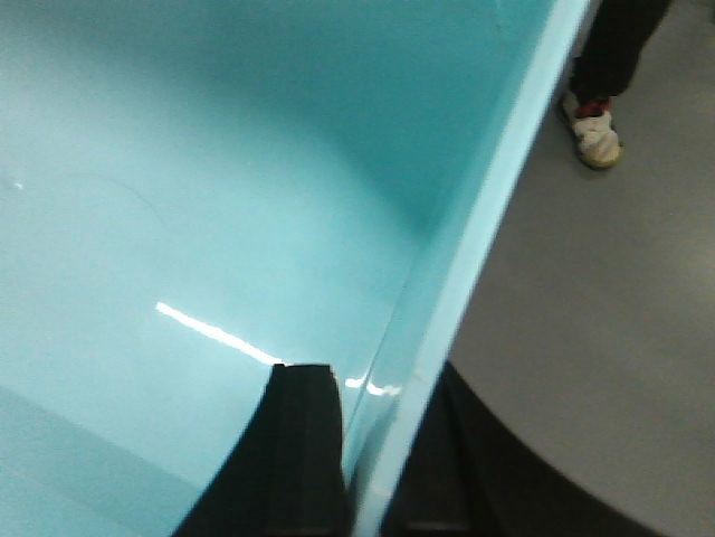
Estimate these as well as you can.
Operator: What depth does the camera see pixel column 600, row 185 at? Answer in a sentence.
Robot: The distance between the lens and pixel column 600, row 185 is 1.287 meters.
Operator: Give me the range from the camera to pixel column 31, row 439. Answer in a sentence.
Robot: The camera depth at pixel column 31, row 439 is 0.197 meters.
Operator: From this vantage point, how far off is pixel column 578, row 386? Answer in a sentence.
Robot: The z-distance from the camera to pixel column 578, row 386 is 1.174 meters.
